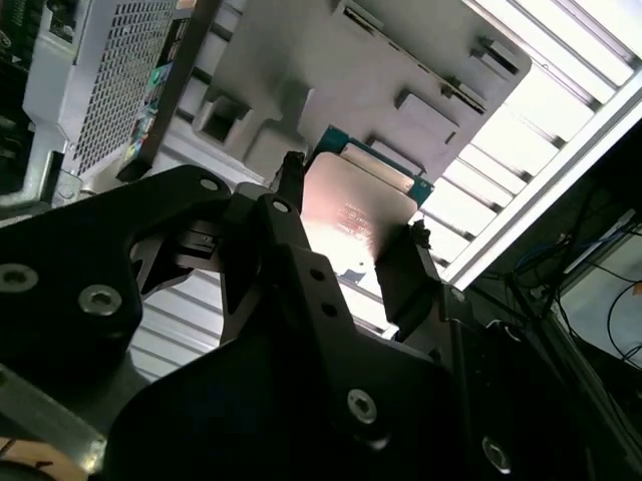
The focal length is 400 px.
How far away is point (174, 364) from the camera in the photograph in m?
0.532

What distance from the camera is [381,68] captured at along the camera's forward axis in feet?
1.067

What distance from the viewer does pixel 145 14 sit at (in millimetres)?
222

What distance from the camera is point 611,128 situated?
1.151 feet

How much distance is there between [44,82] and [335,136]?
0.469 ft

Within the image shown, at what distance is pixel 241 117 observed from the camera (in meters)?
0.317

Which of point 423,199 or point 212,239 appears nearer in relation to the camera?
point 212,239

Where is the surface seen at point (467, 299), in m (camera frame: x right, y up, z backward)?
(0.045, -0.018, -0.121)

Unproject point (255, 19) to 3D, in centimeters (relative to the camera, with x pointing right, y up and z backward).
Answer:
(-5.0, 17.2, -31.0)

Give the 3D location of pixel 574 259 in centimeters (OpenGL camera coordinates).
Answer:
(75.5, -6.0, -116.7)

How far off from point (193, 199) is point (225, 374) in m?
0.048

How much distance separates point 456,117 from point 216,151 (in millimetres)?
220

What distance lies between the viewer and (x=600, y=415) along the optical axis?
3.398 ft

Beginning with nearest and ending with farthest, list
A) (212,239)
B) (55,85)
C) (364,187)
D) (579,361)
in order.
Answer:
1. (212,239)
2. (364,187)
3. (55,85)
4. (579,361)

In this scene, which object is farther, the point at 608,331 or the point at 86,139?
the point at 608,331

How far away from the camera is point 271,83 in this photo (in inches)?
13.17

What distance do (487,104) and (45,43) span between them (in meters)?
0.292

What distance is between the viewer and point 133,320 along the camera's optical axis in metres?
0.065

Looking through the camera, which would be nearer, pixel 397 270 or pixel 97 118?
pixel 397 270

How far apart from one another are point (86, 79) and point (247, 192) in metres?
0.135

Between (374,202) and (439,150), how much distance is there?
0.243m

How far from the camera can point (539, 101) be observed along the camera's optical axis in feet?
1.118

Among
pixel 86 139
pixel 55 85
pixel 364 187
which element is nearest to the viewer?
pixel 364 187
